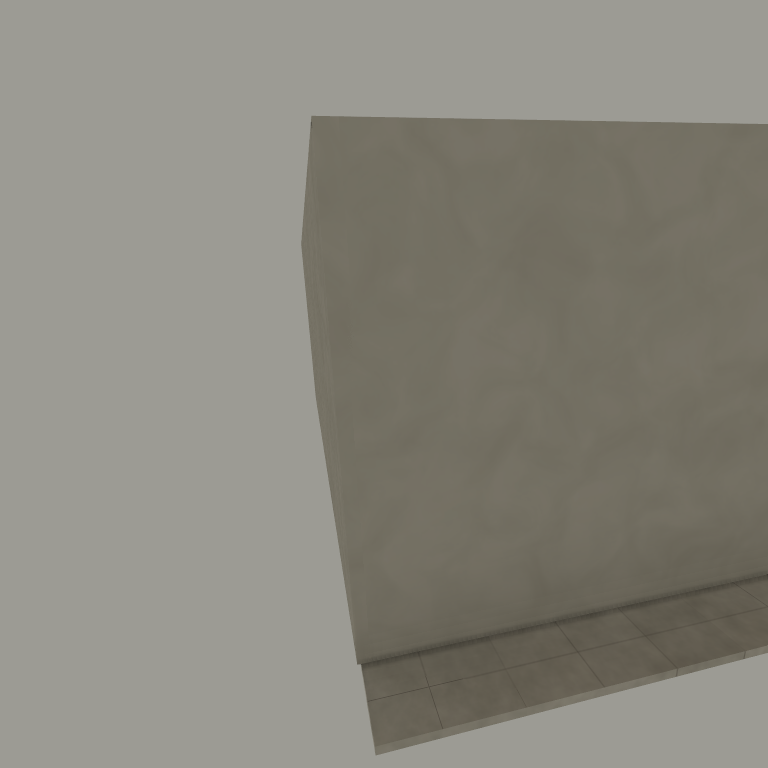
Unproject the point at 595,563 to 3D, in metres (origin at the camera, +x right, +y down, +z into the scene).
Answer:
(1.166, 0.990, 2.292)

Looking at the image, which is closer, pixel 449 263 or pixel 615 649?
pixel 449 263

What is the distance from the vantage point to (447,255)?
5.695ft

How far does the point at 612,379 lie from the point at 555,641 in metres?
1.414

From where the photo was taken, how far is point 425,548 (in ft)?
6.724

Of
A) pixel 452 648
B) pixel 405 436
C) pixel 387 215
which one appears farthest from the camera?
pixel 452 648

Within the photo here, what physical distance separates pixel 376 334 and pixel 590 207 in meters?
1.089

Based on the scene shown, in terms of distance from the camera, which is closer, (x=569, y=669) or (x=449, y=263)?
(x=449, y=263)

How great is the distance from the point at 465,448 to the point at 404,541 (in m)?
0.543

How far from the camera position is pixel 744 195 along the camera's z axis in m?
1.947

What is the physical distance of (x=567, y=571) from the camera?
89.18 inches

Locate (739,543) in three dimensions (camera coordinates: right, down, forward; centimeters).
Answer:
(212.2, 95.2, 248.0)

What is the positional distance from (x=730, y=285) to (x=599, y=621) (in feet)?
6.222

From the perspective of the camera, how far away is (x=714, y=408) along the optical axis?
2.205m

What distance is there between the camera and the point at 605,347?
1988mm

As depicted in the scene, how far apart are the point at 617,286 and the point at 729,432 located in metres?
1.126

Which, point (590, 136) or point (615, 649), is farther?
point (615, 649)

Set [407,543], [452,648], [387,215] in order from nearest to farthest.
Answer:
1. [387,215]
2. [407,543]
3. [452,648]

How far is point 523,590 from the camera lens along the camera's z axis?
2.235m

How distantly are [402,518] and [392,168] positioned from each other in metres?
1.526

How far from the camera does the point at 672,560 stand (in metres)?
2.403

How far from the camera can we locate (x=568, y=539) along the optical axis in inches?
87.20

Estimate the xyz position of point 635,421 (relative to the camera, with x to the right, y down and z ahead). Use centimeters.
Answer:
(128.5, 19.2, 212.3)
